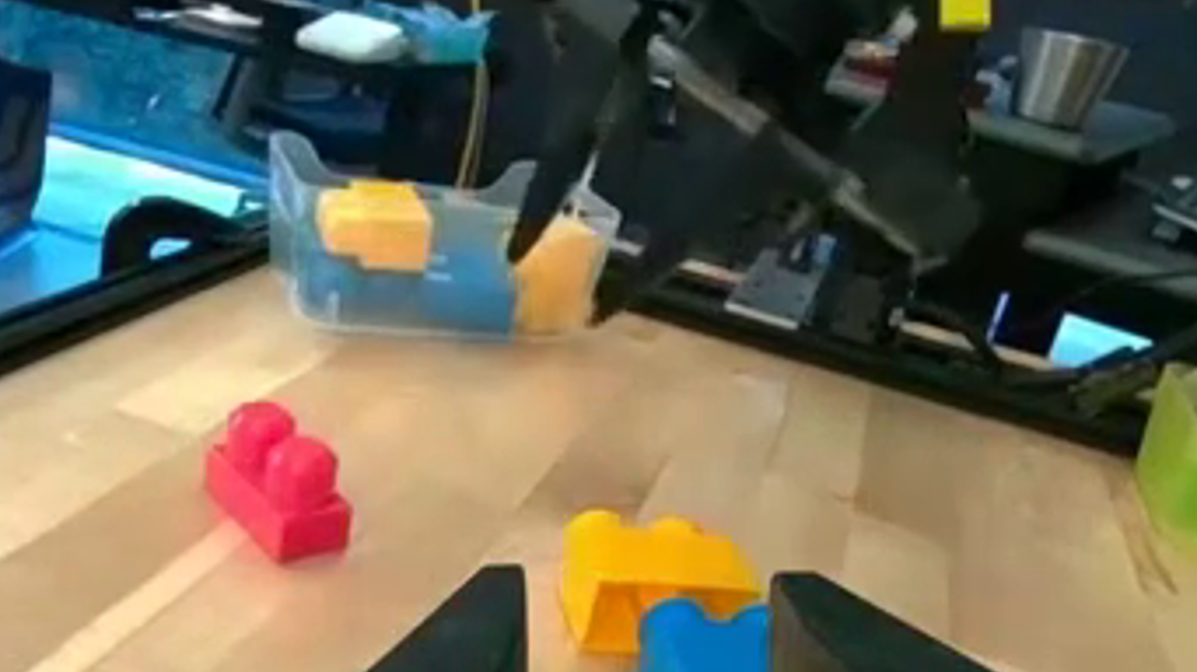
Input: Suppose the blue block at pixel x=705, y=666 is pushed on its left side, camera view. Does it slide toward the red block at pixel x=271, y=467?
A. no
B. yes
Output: A
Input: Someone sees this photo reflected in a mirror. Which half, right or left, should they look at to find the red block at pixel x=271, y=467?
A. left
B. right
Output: B
